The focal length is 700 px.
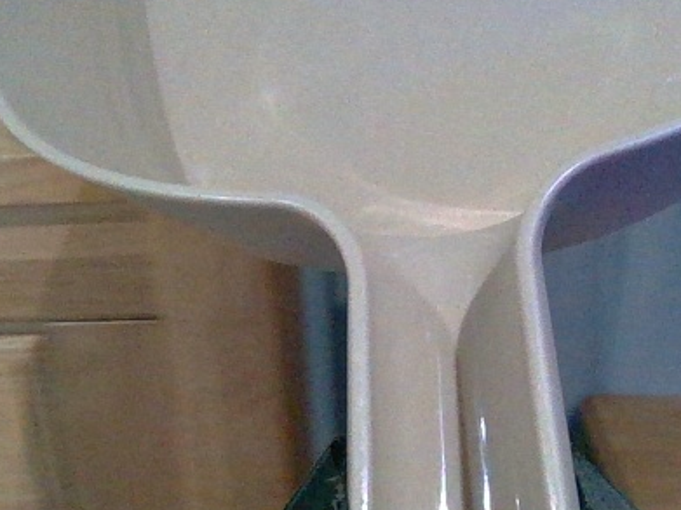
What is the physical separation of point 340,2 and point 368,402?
0.153 meters

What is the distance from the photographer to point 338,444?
9.1 centimetres

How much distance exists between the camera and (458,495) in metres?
0.088

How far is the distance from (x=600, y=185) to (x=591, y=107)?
0.089 m

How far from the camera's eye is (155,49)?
0.715ft

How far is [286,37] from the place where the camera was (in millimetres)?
208

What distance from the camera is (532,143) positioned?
0.571 feet

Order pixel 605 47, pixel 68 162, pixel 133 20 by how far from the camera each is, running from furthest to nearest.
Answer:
1. pixel 133 20
2. pixel 605 47
3. pixel 68 162

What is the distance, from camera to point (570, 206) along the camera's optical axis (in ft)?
0.317

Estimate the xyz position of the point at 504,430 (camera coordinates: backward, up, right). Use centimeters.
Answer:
(-8.4, -2.2, 2.0)

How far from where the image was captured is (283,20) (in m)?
0.210

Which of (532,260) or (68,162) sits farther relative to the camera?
(68,162)

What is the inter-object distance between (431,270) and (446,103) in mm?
86

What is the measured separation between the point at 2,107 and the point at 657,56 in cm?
15.1

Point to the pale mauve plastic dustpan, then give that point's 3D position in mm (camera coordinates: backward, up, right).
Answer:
[425, 49], at (-193, 55, 23)

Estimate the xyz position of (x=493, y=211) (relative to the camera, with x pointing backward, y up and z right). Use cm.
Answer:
(-16.9, 1.0, 3.7)

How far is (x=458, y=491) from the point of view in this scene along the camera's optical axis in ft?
0.292

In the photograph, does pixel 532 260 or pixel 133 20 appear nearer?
pixel 532 260
